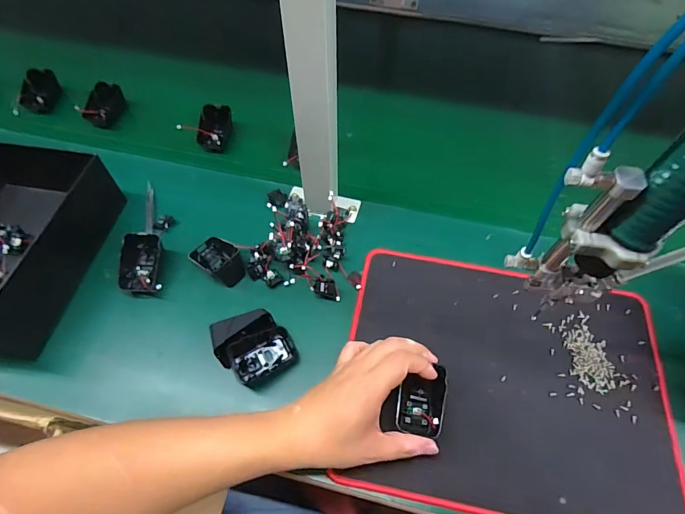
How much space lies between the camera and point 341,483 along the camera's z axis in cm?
38.1

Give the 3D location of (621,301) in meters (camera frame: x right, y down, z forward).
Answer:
(0.336, 0.054, 0.473)

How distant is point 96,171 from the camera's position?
0.49 m

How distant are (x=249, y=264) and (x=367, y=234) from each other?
16.1 centimetres

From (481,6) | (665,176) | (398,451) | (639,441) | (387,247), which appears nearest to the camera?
(665,176)

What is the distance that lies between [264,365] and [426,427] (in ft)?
0.60

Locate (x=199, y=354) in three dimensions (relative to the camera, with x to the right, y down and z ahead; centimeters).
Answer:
(-15.8, 10.8, 44.7)

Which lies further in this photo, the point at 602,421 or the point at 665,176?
the point at 602,421

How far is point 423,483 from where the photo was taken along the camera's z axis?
388mm

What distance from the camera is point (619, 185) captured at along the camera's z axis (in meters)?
0.21

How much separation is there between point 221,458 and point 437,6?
0.87 metres

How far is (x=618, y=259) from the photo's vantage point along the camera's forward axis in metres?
0.24

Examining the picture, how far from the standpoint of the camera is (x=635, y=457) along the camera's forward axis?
0.39 meters

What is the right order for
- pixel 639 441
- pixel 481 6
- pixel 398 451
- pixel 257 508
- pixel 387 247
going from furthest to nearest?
pixel 481 6
pixel 257 508
pixel 387 247
pixel 639 441
pixel 398 451

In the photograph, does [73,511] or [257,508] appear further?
[257,508]

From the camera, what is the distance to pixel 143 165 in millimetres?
560

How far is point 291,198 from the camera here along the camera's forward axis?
1.828 feet

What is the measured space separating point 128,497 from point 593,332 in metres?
0.48

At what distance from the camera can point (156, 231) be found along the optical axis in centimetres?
53.4

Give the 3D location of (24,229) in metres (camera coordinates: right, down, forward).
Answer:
(-0.409, -0.035, 0.524)

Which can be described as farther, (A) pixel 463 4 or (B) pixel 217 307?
(A) pixel 463 4

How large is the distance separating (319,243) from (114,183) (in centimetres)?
28.6

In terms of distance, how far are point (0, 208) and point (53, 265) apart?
0.17 metres
